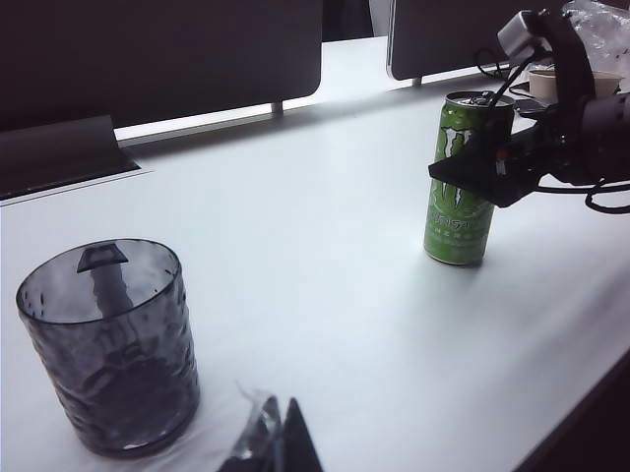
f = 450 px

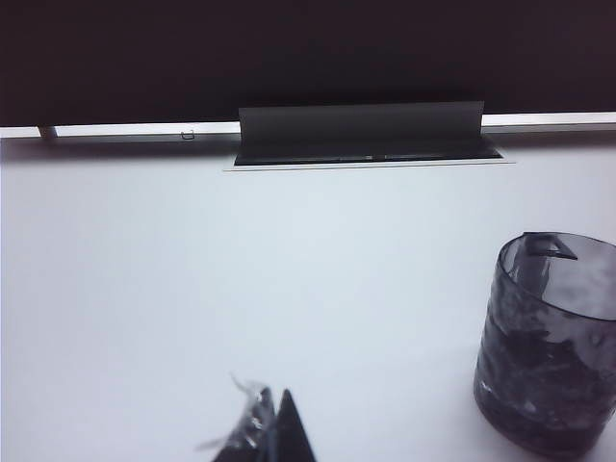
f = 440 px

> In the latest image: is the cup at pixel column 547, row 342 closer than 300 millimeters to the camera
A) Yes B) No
A
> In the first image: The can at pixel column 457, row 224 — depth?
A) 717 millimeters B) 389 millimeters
B
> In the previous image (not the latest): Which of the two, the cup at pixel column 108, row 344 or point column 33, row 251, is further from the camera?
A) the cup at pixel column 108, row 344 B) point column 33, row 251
B
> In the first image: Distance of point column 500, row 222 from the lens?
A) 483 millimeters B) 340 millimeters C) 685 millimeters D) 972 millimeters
A
